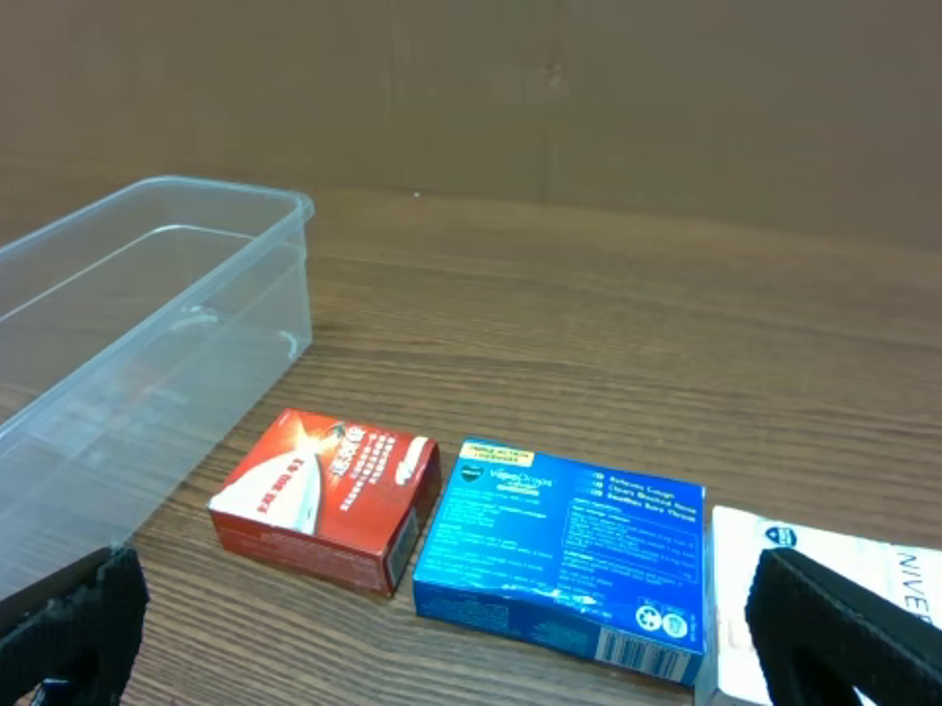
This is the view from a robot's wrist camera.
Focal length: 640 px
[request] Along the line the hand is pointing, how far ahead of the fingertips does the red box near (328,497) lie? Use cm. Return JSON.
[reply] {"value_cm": 15.9}
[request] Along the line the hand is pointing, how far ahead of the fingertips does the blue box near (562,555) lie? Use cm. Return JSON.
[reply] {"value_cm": 12.7}
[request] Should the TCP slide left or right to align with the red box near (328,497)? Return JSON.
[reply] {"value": "left"}
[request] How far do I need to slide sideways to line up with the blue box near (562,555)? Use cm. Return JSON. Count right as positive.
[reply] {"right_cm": 4.9}
